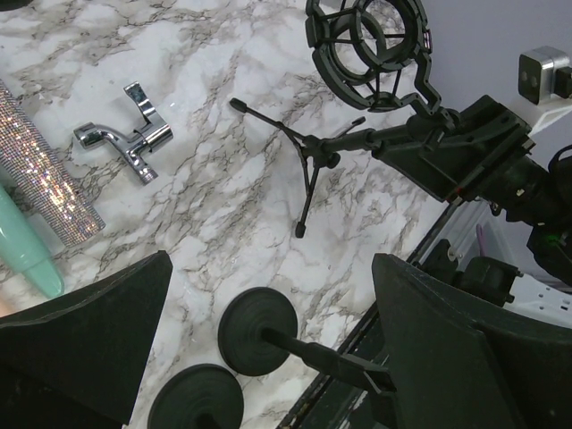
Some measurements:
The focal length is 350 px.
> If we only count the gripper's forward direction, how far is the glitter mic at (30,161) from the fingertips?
Approx. 0.143 m.
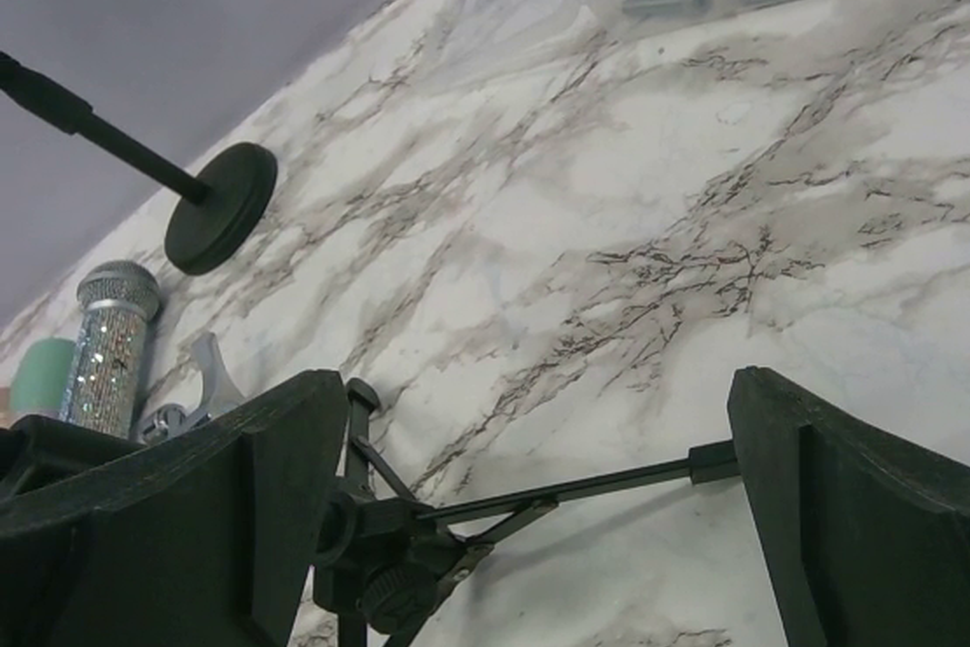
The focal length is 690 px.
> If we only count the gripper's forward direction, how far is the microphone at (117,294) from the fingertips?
Approx. 0.225 m.
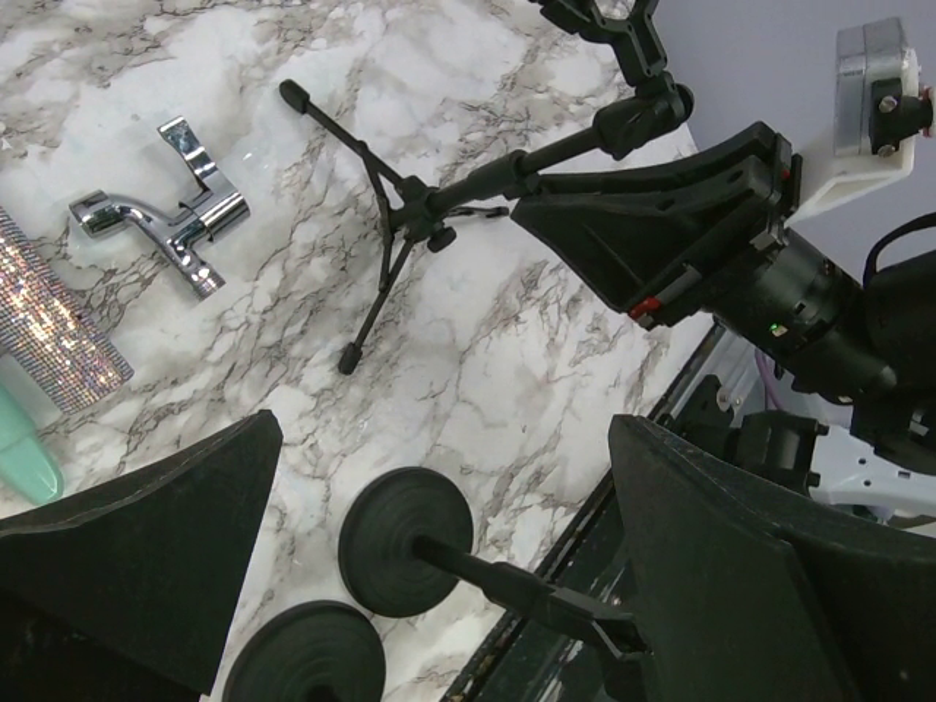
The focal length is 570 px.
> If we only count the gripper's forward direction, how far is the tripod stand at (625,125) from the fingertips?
Approx. 0.153 m.
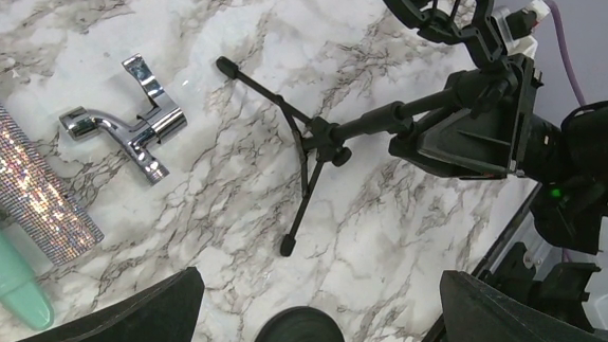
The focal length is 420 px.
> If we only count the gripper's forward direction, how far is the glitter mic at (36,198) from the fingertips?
Approx. 0.117 m.
